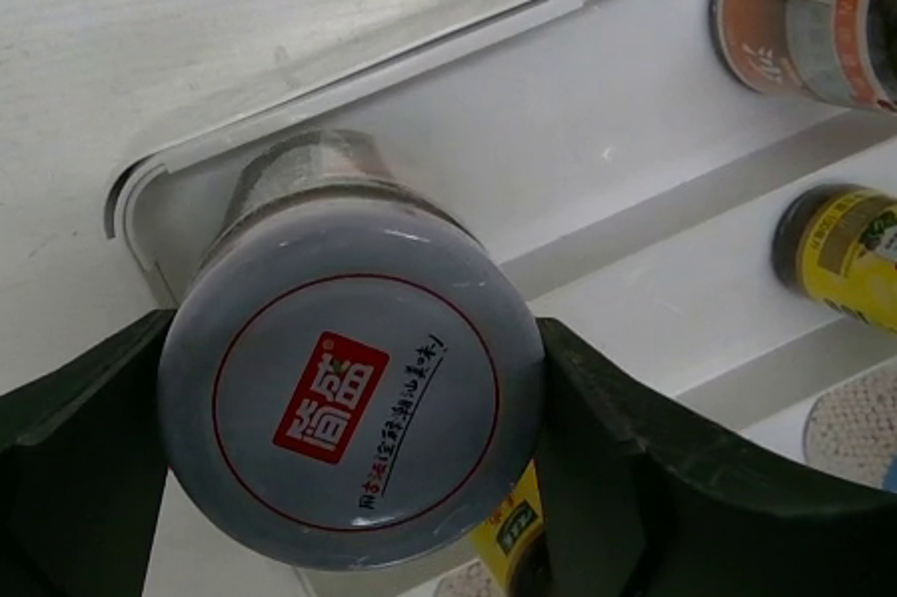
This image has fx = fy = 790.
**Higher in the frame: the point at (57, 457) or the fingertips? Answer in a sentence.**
The fingertips are higher in the frame.

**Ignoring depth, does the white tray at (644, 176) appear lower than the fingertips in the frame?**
No.

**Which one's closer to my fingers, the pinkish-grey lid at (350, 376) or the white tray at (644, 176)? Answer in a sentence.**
The pinkish-grey lid is the nearer one.

